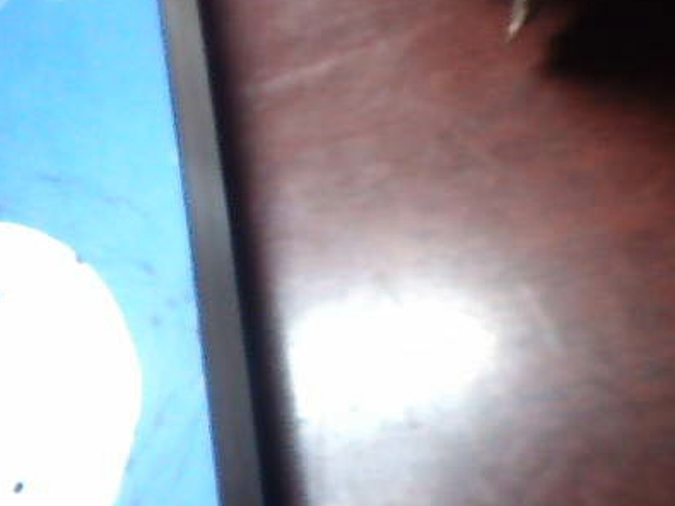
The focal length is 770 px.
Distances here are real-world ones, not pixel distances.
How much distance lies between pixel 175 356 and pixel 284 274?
2.5cm

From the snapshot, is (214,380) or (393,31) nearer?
(214,380)

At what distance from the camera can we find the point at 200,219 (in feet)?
0.382

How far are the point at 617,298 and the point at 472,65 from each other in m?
0.046

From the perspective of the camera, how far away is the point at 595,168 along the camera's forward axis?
0.116 meters

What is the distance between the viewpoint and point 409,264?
0.121 metres

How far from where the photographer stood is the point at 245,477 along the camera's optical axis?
0.344 ft

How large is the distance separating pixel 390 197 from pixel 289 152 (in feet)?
0.067

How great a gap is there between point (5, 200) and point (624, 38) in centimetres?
10.0

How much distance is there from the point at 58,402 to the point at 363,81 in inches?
2.73

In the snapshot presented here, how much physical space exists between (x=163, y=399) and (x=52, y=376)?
1.7 centimetres

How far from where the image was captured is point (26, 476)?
0.361 feet

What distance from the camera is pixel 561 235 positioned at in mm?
114

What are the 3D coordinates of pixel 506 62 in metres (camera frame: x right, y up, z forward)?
(0.028, 0.032, 0.127)

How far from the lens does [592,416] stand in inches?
4.14

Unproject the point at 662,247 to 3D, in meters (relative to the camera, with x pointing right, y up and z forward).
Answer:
(0.047, 0.001, 0.109)

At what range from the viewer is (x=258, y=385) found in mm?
122

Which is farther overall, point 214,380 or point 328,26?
point 328,26

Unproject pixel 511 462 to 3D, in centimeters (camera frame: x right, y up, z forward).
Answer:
(2.4, -2.9, 10.7)

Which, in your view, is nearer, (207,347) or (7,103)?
(207,347)

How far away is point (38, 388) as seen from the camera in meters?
0.113
